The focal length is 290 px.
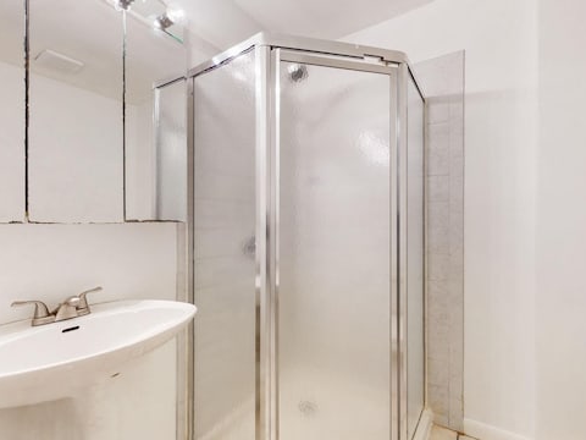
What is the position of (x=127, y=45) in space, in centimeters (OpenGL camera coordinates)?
(-62, 65, -114)

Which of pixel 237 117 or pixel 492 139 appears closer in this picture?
pixel 237 117

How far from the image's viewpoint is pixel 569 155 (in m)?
1.12

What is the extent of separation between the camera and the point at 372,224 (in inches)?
44.0

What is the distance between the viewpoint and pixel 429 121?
1531 mm

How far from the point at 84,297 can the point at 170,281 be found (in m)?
0.34

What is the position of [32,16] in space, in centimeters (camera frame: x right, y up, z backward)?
(-76, 60, -91)

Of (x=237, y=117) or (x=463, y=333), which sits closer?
(x=237, y=117)

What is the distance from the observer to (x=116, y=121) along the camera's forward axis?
109cm

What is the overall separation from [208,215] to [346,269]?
61 cm

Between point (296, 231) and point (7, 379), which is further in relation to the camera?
point (296, 231)

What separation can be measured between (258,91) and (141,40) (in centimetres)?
54

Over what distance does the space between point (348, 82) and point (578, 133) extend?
945 mm

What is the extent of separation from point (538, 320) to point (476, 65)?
4.04ft

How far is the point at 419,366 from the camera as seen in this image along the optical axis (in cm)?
141

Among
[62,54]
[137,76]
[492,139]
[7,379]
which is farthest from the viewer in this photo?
[492,139]

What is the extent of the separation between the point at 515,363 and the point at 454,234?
65 centimetres

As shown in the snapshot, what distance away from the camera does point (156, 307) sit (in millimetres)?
1031

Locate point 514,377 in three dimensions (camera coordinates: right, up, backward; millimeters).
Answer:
(1042, -736, -1305)

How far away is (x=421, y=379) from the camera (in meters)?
1.46

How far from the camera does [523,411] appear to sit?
1292mm

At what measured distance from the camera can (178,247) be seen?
1.30 meters

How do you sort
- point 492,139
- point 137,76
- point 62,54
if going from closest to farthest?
point 62,54, point 137,76, point 492,139
